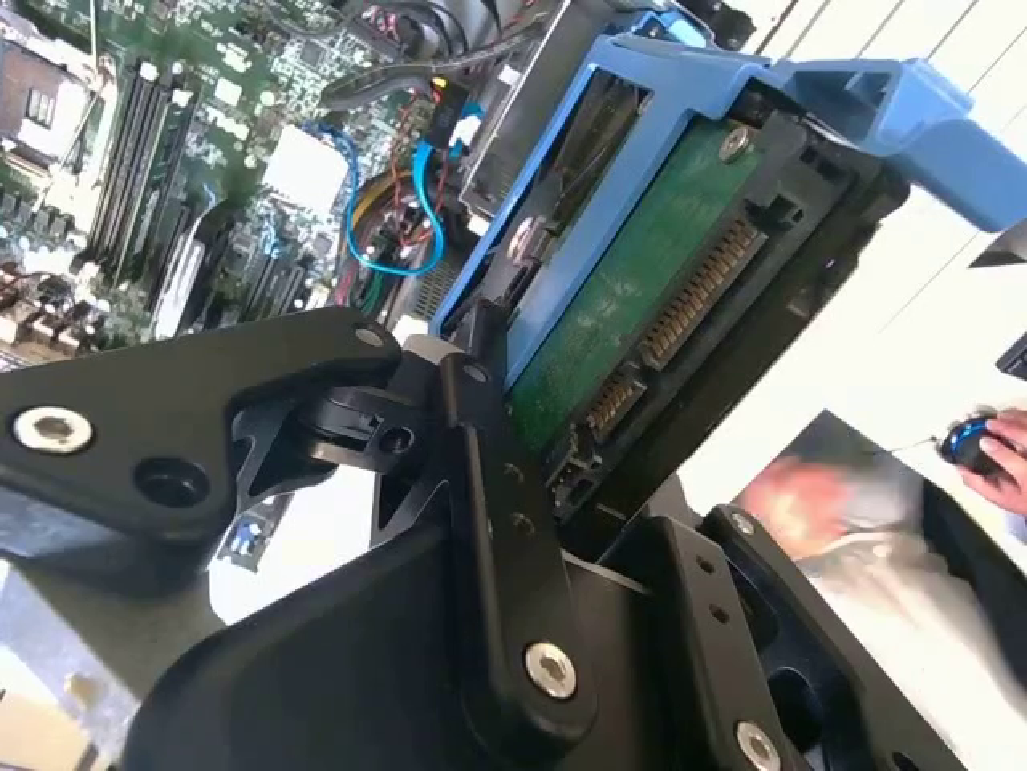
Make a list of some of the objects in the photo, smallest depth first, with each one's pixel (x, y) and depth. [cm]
blue cable: [422, 153], 31.1 cm
green motherboard: [247, 77], 38.5 cm

